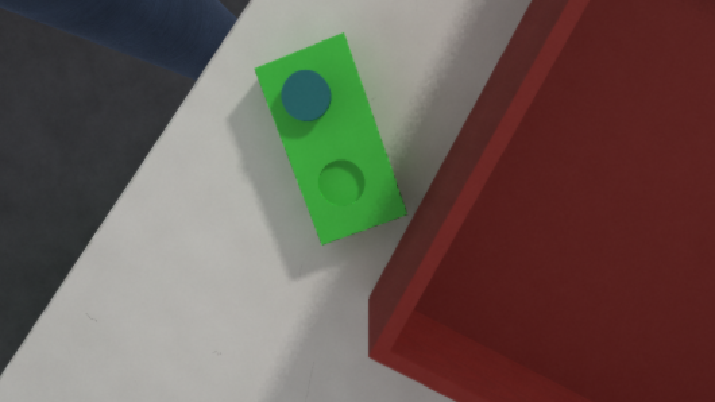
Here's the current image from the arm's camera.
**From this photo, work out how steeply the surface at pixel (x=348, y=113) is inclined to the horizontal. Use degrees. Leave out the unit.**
0

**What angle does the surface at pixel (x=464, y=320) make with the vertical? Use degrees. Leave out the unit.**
90

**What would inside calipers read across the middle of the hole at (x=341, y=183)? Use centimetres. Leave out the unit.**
2.2

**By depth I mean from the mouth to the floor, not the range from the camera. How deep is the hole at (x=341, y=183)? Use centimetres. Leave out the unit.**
0.3

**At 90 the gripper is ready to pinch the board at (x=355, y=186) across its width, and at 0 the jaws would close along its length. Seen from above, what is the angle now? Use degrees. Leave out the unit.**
72

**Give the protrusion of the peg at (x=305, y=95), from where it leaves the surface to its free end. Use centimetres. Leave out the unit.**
0.7

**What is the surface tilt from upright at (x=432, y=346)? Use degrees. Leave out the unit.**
0

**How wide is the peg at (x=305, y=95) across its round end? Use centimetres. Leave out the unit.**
2.2

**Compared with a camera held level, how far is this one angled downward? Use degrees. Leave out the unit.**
84

